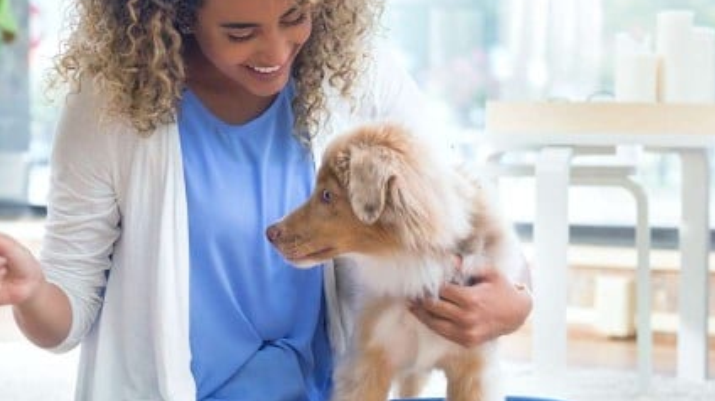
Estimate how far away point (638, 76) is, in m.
3.637
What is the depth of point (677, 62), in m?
3.631
